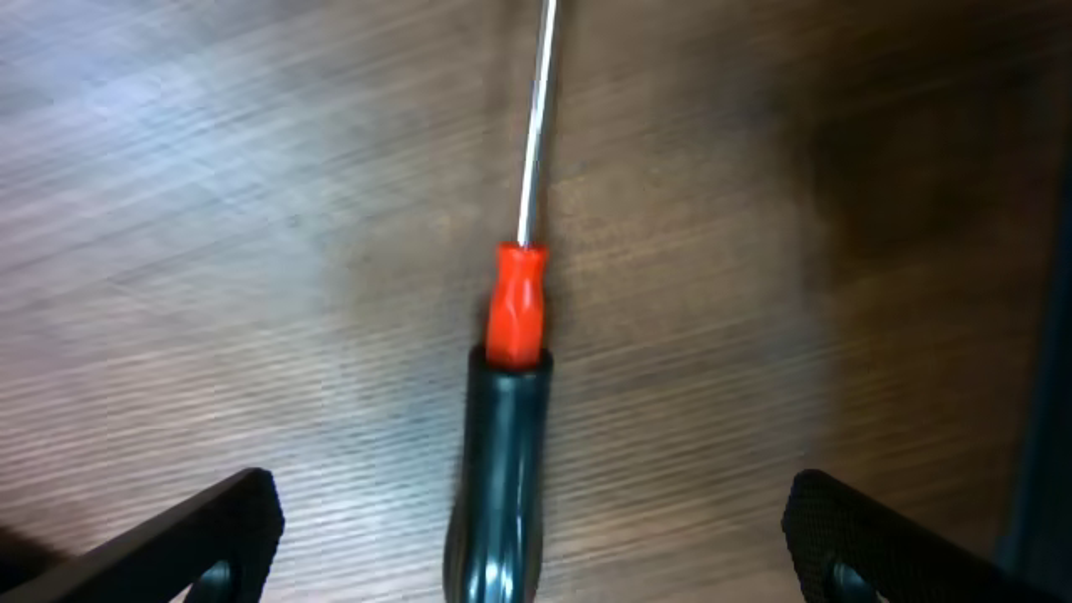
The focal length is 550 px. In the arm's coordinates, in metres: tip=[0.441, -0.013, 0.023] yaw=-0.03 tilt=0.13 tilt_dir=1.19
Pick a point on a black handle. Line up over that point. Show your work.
Black handle: pixel (496, 525)
Spot straight below the gripper: (527, 441)
Gap right in the picture ≈ -0.006 m
Gap up in the picture ≈ -0.020 m
Picture right, in the arm's axes = (cos(yaw), sin(yaw)) = (cos(-0.03), sin(-0.03)) = (1.000, -0.030)
Picture up, in the arm's axes = (-sin(yaw), cos(yaw)) = (0.030, 1.000)
Move = gap right · picture right + gap up · picture up = -0.006 · (1.000, -0.030) + (-0.020) · (0.030, 1.000) = (-0.007, -0.020) m
Goal = tip + move = (0.441, -0.013) + (-0.007, -0.020) = (0.434, -0.033) m
Length of the move = √((-0.007)² + (-0.020)²) = 0.021 m
Lined up before moving (within 0.02 m)? 0.021 ≥ 0.02, so no
